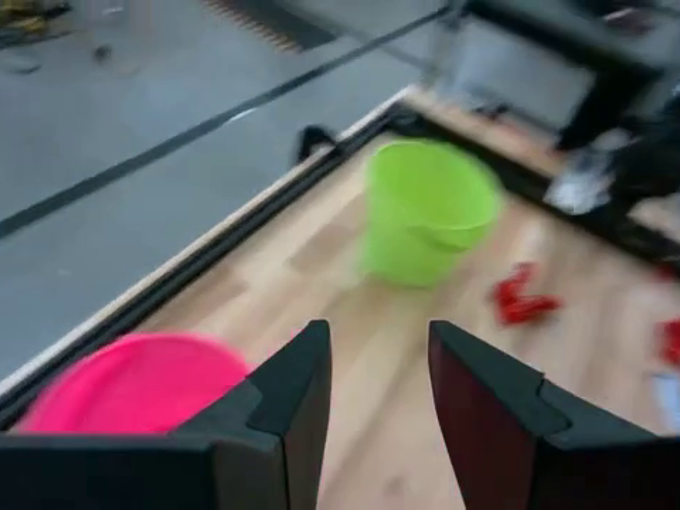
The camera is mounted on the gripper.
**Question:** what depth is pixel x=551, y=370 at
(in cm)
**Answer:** ~49.7 centimetres

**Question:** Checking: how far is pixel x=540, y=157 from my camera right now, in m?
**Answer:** ~0.776 metres

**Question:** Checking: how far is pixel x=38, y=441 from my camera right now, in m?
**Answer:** ~0.036 metres

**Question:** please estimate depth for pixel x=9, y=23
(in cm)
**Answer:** ~235.5 centimetres

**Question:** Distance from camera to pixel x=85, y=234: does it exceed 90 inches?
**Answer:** no

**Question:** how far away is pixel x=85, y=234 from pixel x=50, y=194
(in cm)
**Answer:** ~25.4 centimetres

